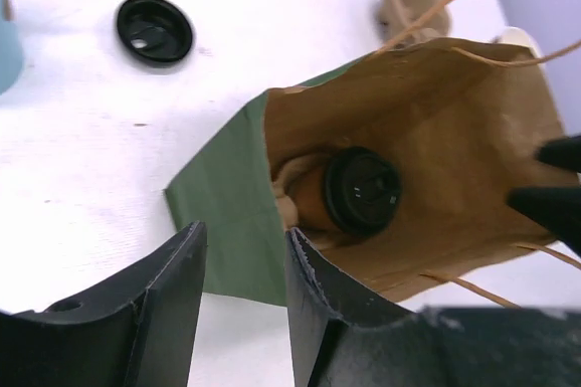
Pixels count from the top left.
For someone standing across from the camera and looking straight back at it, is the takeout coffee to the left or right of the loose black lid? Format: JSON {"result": "left"}
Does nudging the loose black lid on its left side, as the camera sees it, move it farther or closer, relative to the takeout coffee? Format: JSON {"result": "closer"}
